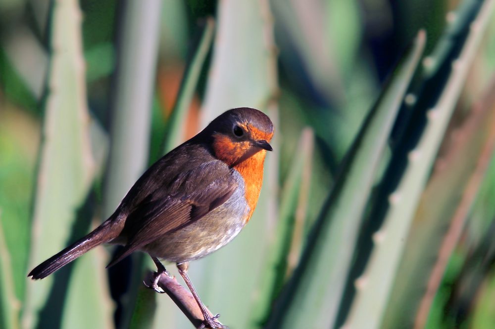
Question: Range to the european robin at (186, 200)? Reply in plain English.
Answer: From the viewpoint of this photo, the european robin at (186, 200) is 55.0 centimetres away.

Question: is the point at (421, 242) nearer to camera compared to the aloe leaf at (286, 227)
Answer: yes

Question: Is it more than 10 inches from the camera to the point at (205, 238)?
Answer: yes

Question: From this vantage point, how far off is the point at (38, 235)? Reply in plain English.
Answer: The point at (38, 235) has a depth from the camera of 53.5 centimetres.

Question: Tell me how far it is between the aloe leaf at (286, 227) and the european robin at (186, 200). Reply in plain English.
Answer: Between the aloe leaf at (286, 227) and the european robin at (186, 200), the distance is 7.5 centimetres.

